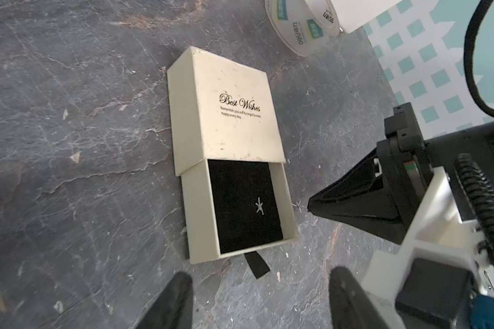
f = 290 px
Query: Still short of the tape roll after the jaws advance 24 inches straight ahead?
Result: No.
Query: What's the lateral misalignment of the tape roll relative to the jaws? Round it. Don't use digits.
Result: Right two inches.
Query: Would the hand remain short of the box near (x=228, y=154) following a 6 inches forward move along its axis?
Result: No.
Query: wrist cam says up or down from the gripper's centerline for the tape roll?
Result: Up.
